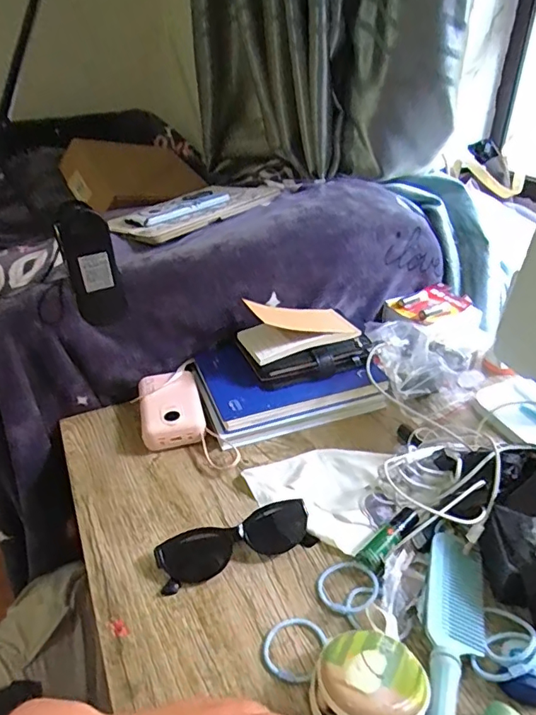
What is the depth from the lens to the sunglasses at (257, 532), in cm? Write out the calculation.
Opposite edges: (158, 568), (307, 516)
Real span across the view ≈ 14.1 cm
Span in the image = √((307 - 158)² + (568 - 516)²) = 158 px
Focal length ≈ 500 px
Distance from the camera = focal length · real span / span in the image = 500 · 14.1 / 158 = 44.6 cm
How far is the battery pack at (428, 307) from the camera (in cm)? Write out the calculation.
Opposite edges: (385, 306), (471, 303)
Real span across the view ≈ 12.9 cm
Span in the image = √((471 - 385)² + (306 - 303)²) = 86 px
Distance from the camera = focal length · real span / span in the image = 500 · 12.9 / 86 = 75.0 cm
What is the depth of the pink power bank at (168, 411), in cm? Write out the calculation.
Opposite edges: (169, 373), (169, 449)
Real span across the view ≈ 8.9 cm
Span in the image = 449 - 373 = 76 px
Distance from the camera = focal length · real span / span in the image = 500 · 8.9 / 76 = 58.6 cm
